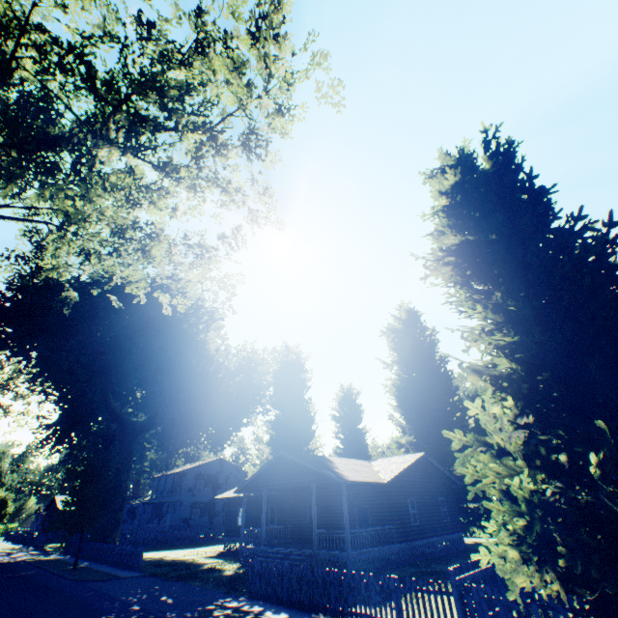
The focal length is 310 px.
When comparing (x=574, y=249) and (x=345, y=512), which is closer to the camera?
(x=574, y=249)

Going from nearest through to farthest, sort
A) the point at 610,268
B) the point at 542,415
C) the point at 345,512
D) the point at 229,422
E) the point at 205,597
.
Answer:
the point at 542,415 < the point at 610,268 < the point at 205,597 < the point at 345,512 < the point at 229,422

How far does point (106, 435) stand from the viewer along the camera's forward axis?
1431 inches

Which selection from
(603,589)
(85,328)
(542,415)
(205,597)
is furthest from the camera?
(85,328)

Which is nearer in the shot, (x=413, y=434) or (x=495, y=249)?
(x=495, y=249)

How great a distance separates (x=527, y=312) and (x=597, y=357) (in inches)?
77.3

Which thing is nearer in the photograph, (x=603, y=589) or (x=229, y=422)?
(x=603, y=589)

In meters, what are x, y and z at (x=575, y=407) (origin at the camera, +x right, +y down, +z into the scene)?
(6.95, 2.59, 8.08)

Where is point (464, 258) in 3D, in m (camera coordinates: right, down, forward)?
(5.25, -1.71, 10.40)

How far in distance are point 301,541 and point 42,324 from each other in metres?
27.8

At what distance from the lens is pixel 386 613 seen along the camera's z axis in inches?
370

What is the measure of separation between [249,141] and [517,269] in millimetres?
7913

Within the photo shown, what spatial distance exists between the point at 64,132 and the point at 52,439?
3967cm

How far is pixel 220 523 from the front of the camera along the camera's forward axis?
43.9 metres

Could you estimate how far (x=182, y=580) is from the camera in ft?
56.6

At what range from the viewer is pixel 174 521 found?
40594 millimetres

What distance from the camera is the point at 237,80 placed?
239 inches

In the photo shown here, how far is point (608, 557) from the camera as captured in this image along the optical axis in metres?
5.84

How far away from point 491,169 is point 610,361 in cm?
629

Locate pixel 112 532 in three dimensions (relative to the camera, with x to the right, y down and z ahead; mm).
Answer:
(-18651, 21217, 29328)

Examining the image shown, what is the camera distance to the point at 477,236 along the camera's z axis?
1122 cm

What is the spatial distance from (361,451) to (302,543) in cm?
1587

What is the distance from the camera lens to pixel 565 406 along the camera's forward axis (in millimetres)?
8273
